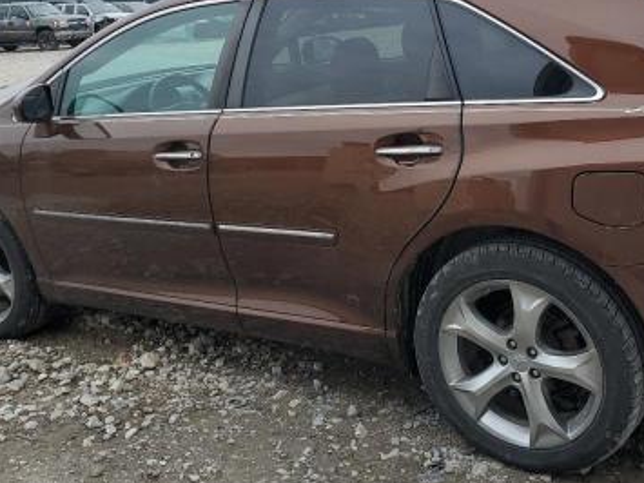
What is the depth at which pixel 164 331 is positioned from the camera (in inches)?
190

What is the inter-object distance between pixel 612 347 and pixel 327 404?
1361mm

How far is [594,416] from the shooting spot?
3011 mm

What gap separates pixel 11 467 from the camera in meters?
3.67

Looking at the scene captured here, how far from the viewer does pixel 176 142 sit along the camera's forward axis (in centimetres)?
388

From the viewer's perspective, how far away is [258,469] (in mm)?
3477

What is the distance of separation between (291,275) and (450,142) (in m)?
0.88

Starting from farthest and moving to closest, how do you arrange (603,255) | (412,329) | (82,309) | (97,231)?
(82,309) → (97,231) → (412,329) → (603,255)

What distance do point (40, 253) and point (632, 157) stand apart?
2.87 m

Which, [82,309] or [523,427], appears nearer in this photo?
[523,427]

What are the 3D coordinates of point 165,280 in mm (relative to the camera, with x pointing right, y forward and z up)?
(-645, 4154, -161)

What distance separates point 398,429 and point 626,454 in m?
0.83

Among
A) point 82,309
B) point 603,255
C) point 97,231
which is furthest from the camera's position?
point 82,309

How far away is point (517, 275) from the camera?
3.02 meters

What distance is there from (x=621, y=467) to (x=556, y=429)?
329mm

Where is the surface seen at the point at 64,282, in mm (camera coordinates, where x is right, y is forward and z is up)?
(-1165, 4577, -184)

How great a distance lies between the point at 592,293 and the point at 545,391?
407 millimetres

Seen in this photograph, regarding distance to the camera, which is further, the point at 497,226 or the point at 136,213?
the point at 136,213

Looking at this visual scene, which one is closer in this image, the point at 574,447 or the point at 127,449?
the point at 574,447

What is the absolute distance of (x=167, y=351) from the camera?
4581mm

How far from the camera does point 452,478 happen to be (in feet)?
10.8

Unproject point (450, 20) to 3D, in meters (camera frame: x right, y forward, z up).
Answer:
(0.43, 3.26, 0.74)

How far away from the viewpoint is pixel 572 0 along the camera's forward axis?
3.02 meters
